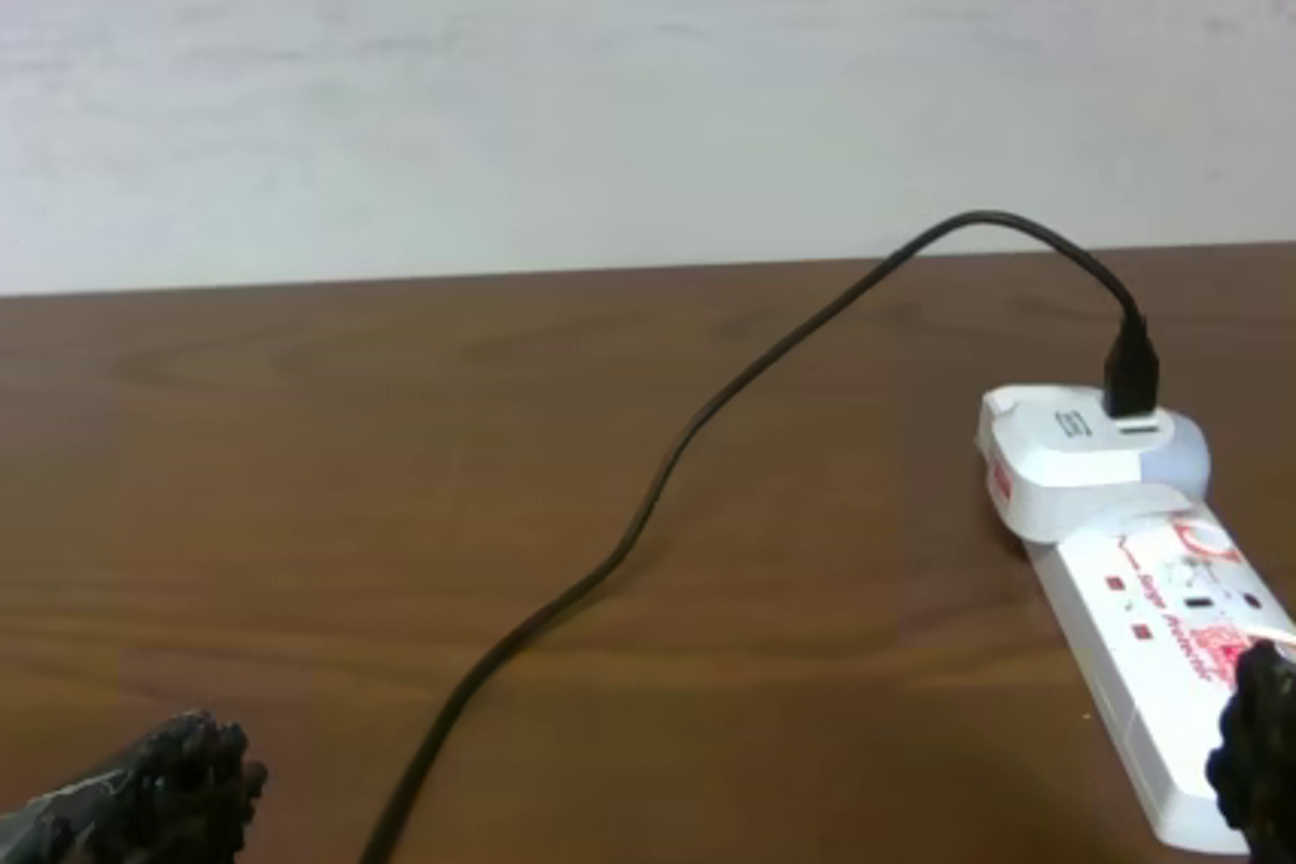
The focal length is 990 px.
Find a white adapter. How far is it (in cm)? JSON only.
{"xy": [1099, 479], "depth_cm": 32.2}
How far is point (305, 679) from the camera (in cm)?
33.5
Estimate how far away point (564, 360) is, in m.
0.53
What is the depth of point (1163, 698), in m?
0.28
